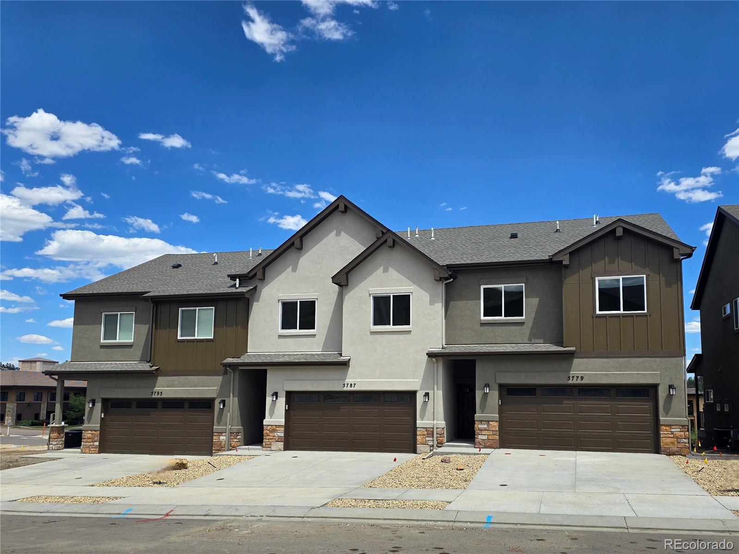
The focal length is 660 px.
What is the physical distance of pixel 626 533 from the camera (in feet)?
36.5

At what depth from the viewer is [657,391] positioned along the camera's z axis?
2036 cm

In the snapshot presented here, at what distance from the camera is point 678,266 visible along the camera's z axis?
67.5 feet

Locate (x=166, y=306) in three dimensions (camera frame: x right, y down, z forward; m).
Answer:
(-8.02, 1.17, 25.95)

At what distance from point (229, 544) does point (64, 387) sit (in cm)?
5682

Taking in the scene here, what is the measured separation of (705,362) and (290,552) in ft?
86.8

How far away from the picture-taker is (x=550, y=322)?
22.0 m

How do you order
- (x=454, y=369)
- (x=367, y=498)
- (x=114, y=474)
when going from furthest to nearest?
1. (x=454, y=369)
2. (x=114, y=474)
3. (x=367, y=498)

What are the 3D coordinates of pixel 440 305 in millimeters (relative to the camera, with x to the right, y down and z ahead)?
(2430, 985, 22609)

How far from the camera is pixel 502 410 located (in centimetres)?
2167

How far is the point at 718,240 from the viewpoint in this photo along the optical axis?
88.0ft

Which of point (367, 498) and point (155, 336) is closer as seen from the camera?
point (367, 498)

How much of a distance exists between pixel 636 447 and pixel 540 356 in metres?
3.97

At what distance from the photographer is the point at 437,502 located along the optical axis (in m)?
13.8

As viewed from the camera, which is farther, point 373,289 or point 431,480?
point 373,289

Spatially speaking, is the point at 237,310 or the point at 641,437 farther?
the point at 237,310

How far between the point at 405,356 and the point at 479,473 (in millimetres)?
6118

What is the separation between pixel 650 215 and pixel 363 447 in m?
13.8

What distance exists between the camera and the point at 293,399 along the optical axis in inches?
934

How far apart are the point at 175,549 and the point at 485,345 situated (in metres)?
14.1

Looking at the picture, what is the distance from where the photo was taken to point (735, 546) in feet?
32.8

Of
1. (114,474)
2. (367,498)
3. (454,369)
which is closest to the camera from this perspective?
(367,498)

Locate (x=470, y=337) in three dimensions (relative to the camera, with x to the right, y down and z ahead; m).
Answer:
(3.50, 2.11, 22.78)
